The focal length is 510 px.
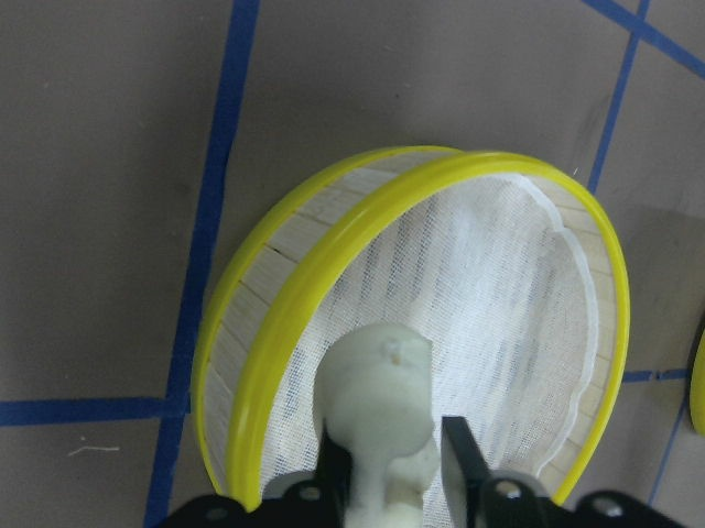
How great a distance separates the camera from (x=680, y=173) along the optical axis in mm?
383

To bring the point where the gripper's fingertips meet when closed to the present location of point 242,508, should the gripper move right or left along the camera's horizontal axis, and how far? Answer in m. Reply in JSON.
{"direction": "left", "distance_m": 0.036}

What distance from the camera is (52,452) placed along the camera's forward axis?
195mm

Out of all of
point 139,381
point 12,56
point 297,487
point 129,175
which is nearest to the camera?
point 297,487

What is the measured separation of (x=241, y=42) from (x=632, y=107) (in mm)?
264

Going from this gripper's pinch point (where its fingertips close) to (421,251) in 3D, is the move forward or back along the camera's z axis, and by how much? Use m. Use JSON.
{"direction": "forward", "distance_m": 0.068}

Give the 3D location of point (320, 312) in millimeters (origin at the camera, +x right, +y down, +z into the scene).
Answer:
(-15, 20, 209)

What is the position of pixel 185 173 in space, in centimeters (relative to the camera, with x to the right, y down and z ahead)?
(-6.6, -3.5, 19.6)

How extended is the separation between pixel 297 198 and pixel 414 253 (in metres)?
0.057

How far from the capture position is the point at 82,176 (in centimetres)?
17.8

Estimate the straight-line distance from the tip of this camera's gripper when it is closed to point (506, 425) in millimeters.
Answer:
159

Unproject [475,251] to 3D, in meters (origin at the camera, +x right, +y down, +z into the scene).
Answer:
(0.057, -0.006, 0.247)

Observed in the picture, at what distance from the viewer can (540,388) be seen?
0.303 meters

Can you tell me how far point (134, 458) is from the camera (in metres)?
0.213

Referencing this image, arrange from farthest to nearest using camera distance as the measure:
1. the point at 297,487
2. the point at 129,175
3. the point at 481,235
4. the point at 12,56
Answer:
the point at 481,235
the point at 129,175
the point at 12,56
the point at 297,487

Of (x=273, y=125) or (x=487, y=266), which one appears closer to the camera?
(x=273, y=125)

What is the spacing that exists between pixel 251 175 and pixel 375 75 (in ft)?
0.239

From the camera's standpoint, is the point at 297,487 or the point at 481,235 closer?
the point at 297,487

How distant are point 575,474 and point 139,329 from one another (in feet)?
0.793

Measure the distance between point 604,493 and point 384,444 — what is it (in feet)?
0.169

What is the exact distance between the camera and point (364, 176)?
0.662 ft

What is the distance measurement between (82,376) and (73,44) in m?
0.119

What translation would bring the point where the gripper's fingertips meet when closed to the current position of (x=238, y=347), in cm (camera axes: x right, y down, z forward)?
(-5.5, -2.8, 2.3)

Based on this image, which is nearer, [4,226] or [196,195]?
[4,226]

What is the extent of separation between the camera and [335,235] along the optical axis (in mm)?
170

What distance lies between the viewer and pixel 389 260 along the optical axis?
221mm

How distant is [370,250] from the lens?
21.2 centimetres
